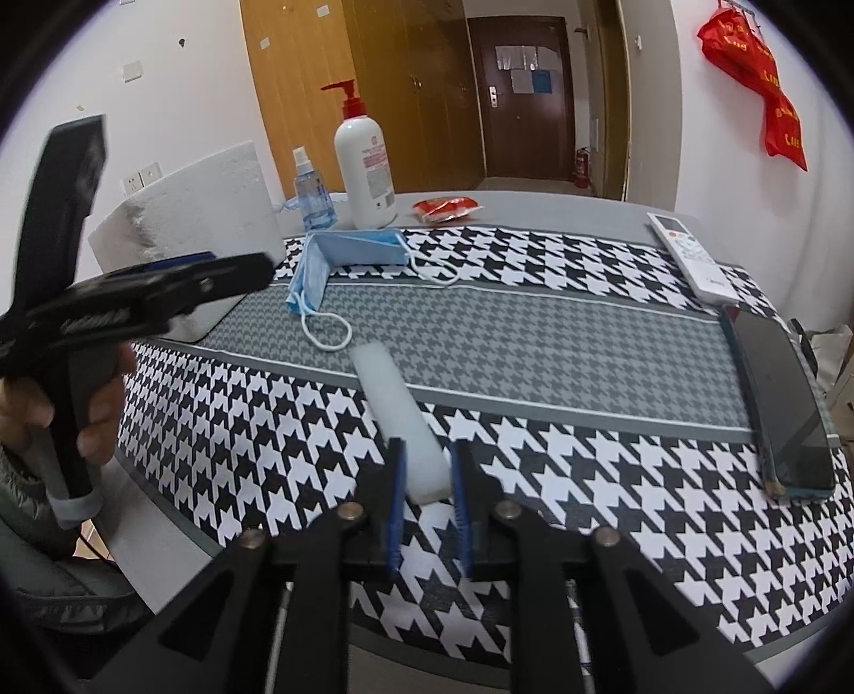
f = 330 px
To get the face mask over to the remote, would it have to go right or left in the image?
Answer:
right
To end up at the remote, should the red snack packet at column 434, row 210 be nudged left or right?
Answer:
right
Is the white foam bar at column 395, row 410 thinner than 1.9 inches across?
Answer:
yes
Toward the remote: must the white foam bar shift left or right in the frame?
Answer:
right
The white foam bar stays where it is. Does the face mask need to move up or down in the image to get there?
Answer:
down
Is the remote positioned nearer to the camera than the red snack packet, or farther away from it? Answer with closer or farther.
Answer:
closer
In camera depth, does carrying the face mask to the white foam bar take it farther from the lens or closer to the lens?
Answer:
closer
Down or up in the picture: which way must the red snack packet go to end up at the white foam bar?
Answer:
down
